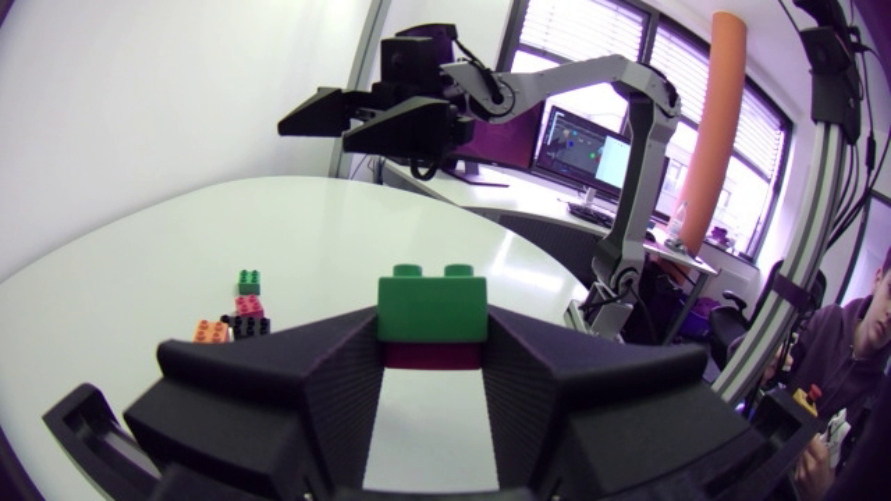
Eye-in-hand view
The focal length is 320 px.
- the green brick at pixel x=432, y=306 - width (inches): 0.8
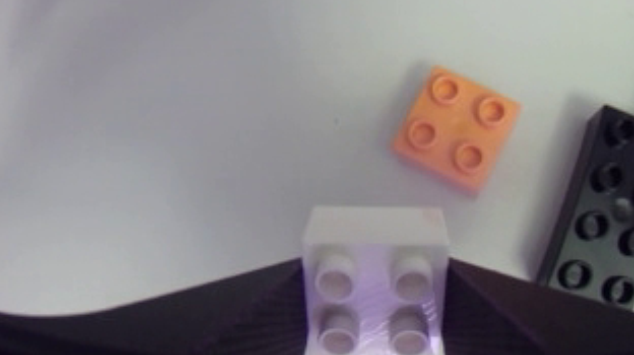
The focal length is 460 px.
- the square orange four-stud plastic brick - width (inches): 1.2
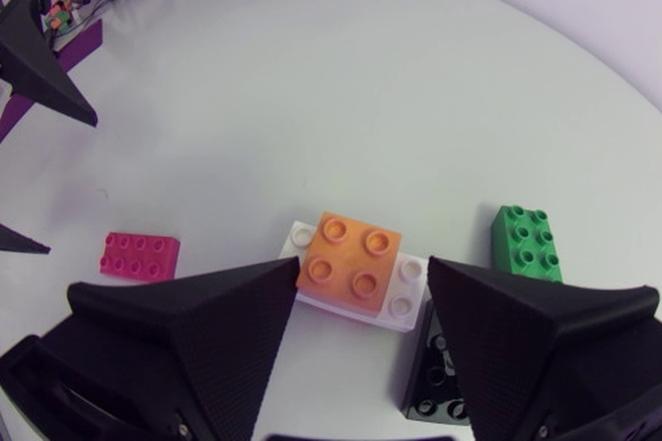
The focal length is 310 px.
- the orange brick - width (inches): 1.2
